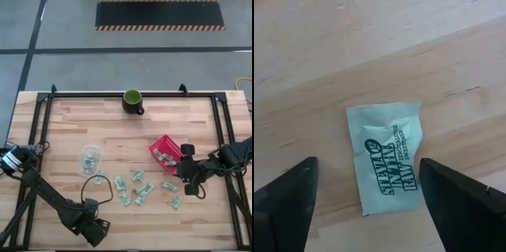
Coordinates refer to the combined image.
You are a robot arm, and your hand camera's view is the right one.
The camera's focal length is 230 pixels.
* **lateral correction for the single stevia packet near [388, 156]:** 0.8 cm to the right
